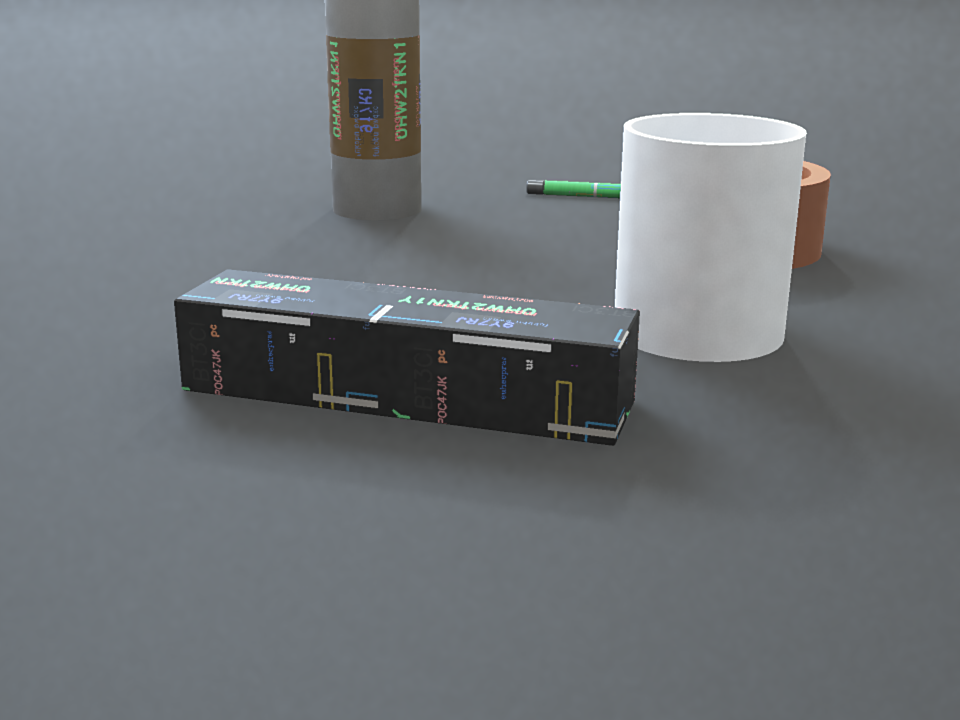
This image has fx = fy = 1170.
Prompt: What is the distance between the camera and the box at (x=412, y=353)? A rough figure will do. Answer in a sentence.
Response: Relative to the camera, the box at (x=412, y=353) sits at a depth of 457 mm.

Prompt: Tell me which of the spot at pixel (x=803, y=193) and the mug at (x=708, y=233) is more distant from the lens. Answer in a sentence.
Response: Looking at the spot at pixel (x=803, y=193) and the mug at (x=708, y=233), the one further back is the spot at pixel (x=803, y=193).

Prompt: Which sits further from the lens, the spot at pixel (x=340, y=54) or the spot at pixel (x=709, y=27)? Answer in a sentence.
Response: Looking at the spot at pixel (x=709, y=27) and the spot at pixel (x=340, y=54), the one further back is the spot at pixel (x=709, y=27).

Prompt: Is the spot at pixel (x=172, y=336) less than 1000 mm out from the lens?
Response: Yes.

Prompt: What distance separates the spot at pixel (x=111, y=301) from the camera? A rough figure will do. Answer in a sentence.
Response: The distance between the lens and the spot at pixel (x=111, y=301) is 605 mm.

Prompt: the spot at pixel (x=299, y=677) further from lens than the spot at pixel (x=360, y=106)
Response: No.

